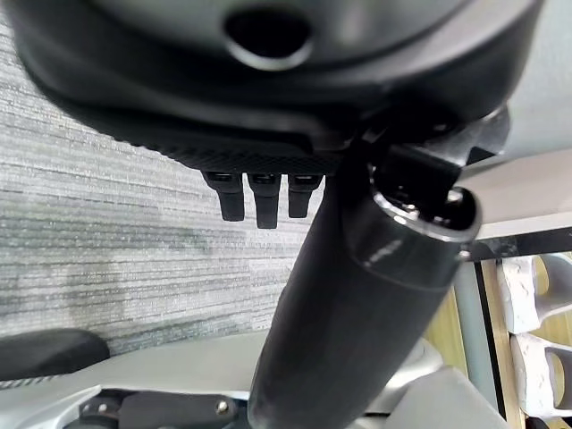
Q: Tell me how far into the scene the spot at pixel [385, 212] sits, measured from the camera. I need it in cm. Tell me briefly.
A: Relative to the camera, the spot at pixel [385, 212] sits at a depth of 5.4 cm.
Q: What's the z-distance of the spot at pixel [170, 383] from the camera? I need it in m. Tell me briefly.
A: Measured from the camera, the spot at pixel [170, 383] is 0.140 m away.
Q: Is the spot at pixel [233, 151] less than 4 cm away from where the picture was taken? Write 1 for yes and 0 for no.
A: 0
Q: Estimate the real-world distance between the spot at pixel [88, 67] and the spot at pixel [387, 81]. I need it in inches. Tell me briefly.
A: distance from the spot at pixel [88, 67] to the spot at pixel [387, 81] is roughly 2.0 in
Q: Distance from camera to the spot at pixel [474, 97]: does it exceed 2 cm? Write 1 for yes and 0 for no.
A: 1
